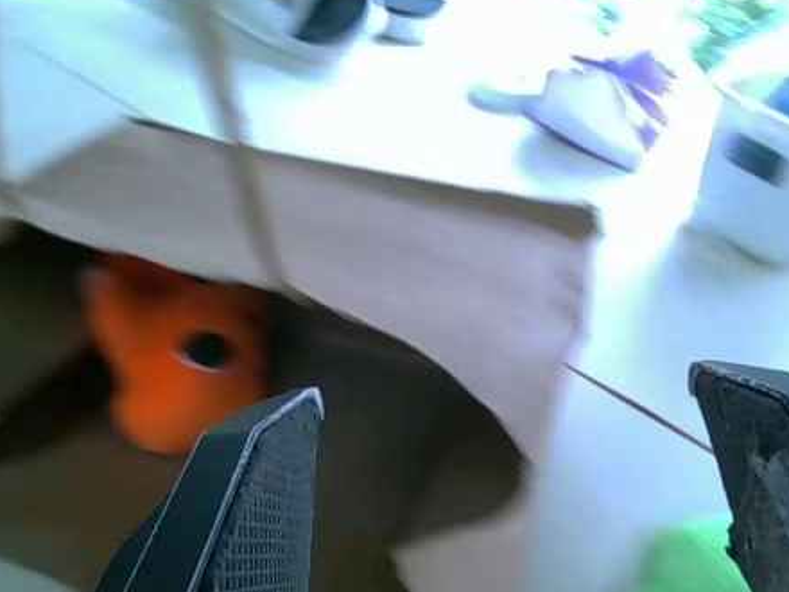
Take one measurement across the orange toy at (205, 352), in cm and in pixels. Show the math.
Actual size: about 5.7 cm
Endpoints: (104, 355), (262, 351)
Size in the image = sqrt((262 - 104)^2 + (355 - 351)^2) = 158 px
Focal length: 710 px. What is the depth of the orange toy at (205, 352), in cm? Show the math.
Depth = focal length * actual size / size in the image = 710 * 5.7 / 158 = 25.6 cm
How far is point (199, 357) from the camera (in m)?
0.264
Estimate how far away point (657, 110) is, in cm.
57.3
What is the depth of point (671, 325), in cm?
39.2
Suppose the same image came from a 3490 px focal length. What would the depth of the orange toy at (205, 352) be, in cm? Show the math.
Depth = focal length * actual size / size in the image = 3490 * 5.7 / 158 = 125.9 cm
